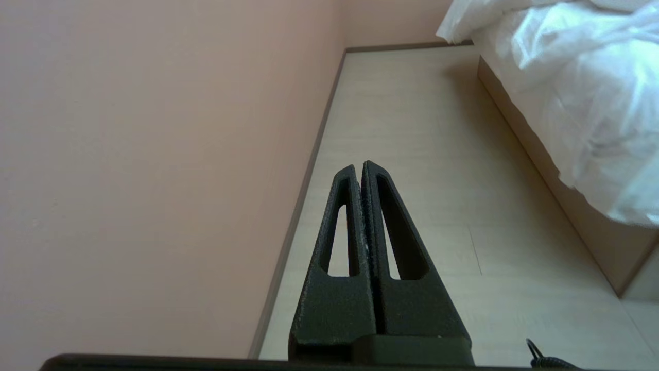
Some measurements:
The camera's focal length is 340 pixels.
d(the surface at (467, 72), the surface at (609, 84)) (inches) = 64.5
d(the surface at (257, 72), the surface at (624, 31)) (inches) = 30.1
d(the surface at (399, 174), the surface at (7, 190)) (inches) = 46.8
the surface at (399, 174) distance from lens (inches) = 52.1
